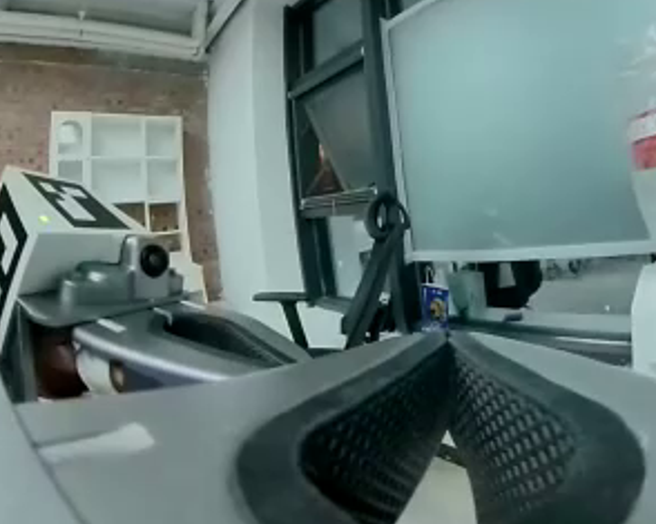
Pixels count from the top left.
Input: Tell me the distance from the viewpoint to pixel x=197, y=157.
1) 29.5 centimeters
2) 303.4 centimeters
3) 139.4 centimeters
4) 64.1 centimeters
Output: 2)
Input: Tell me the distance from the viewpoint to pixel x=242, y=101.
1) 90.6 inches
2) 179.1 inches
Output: 1)
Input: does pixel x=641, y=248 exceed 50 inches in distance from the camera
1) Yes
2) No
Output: 2)
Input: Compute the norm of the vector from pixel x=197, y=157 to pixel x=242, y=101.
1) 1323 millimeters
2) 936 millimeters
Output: 2)
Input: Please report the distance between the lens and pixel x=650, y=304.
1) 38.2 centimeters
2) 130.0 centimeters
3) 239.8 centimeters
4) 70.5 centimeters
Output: 1)
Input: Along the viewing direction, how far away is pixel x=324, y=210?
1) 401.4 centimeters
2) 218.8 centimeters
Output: 2)
